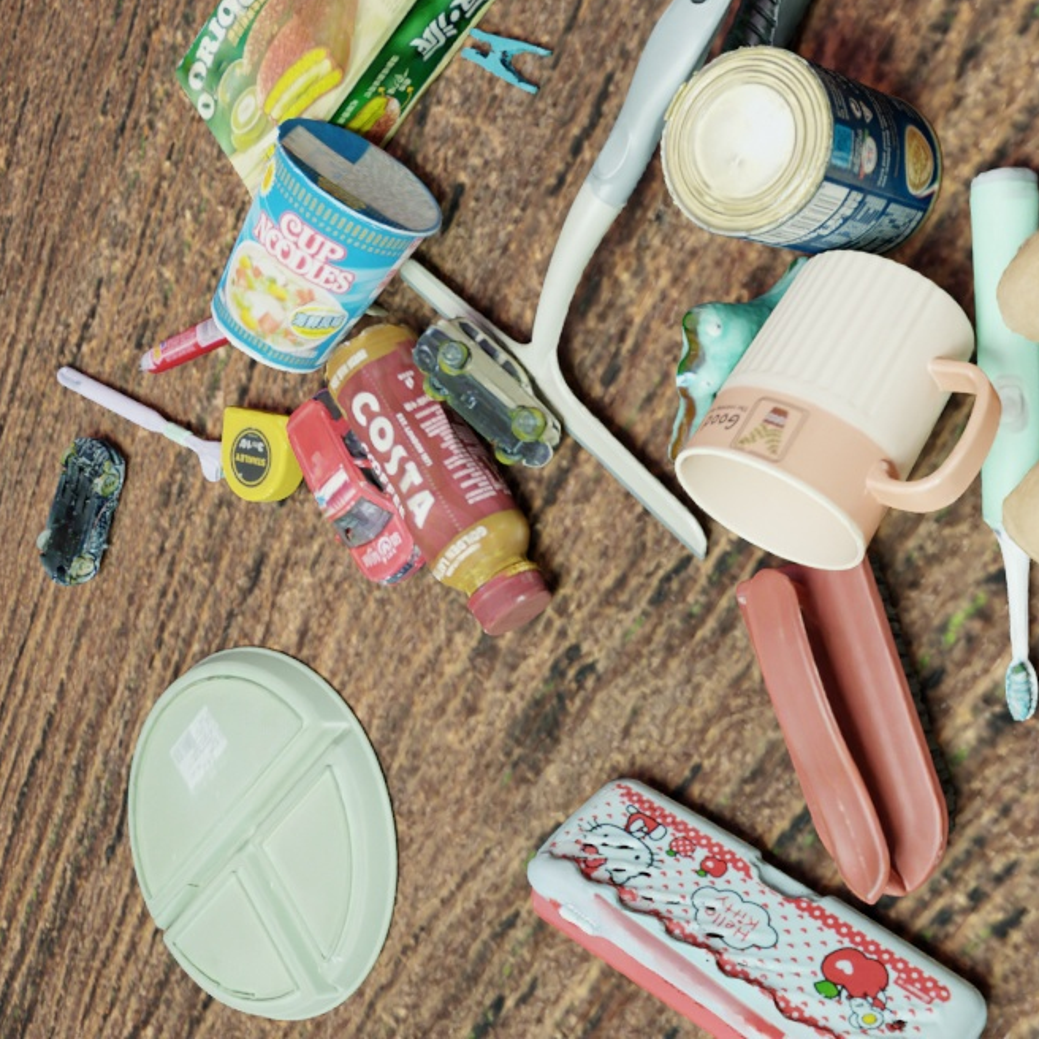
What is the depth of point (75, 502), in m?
0.973
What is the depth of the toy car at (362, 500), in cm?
81.7
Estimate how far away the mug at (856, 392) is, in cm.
58.2
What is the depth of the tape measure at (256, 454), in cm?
87.4
